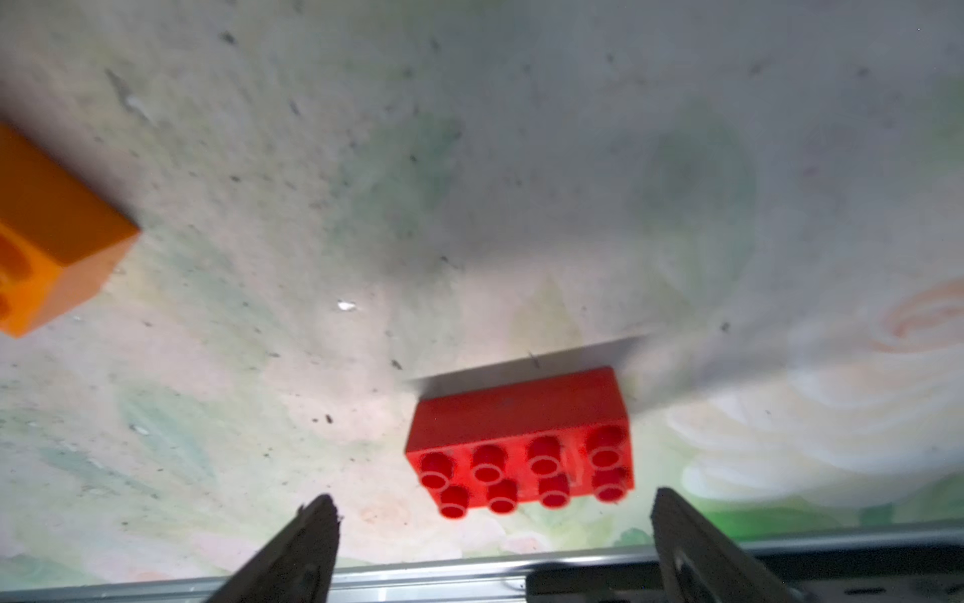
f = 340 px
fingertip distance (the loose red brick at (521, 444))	2 centimeters
